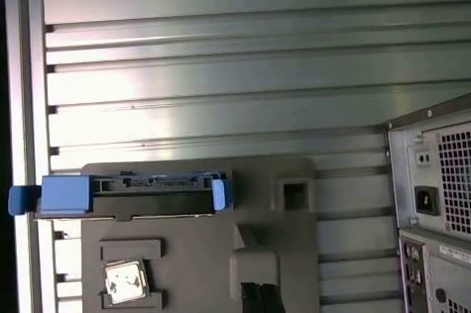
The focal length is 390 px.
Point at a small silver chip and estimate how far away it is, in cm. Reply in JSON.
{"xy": [127, 281], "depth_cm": 34.5}
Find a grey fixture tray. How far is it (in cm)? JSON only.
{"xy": [206, 248], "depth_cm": 36.1}
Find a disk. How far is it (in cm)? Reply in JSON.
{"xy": [151, 197], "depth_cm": 21.6}
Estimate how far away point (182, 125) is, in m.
0.375
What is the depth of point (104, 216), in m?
0.215
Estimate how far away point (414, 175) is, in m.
0.353
